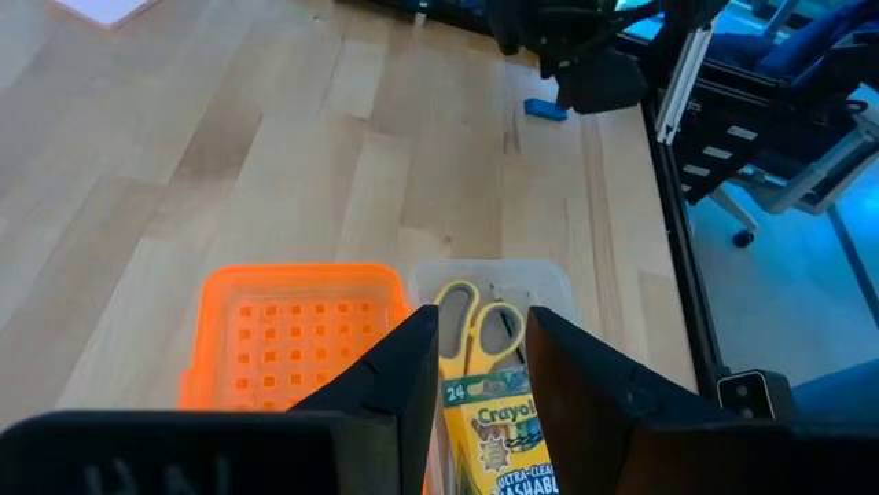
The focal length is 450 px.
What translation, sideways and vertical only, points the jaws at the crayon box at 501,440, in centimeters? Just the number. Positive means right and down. 2.6, 15.2
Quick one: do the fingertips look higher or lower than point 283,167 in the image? lower
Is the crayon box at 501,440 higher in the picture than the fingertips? no
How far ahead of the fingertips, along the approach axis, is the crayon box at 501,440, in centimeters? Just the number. 12.6
